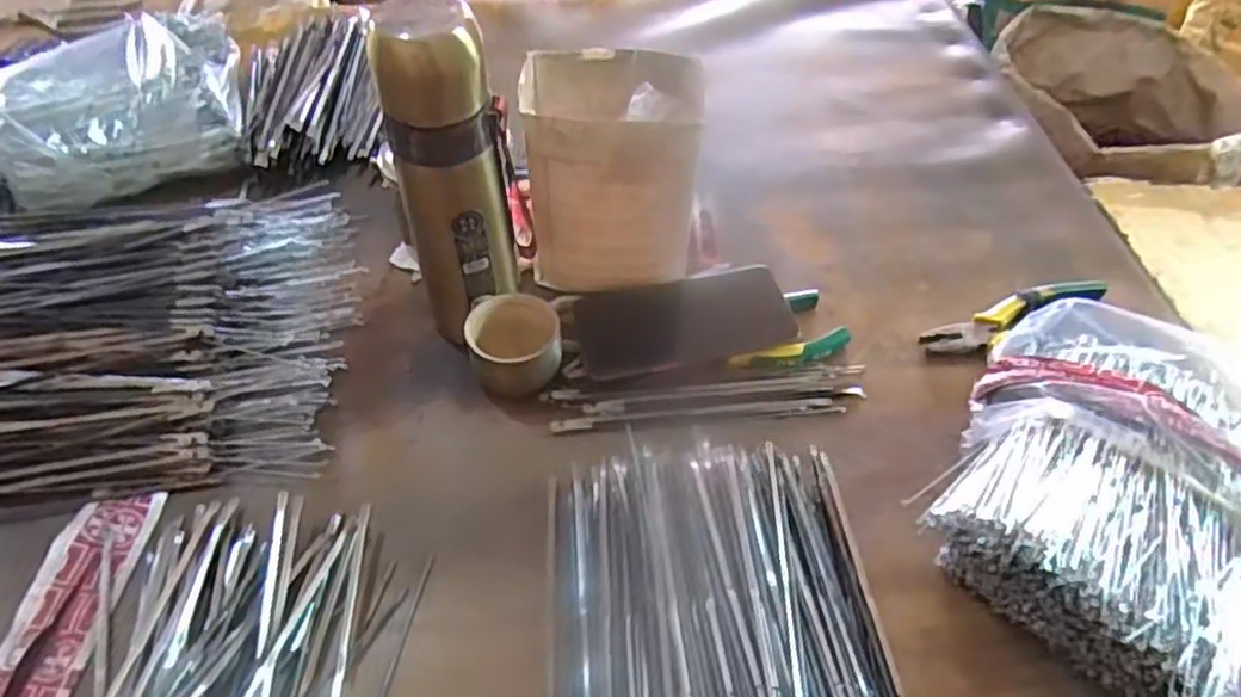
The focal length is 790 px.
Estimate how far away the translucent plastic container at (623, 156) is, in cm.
56.7
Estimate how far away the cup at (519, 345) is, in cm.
54.1
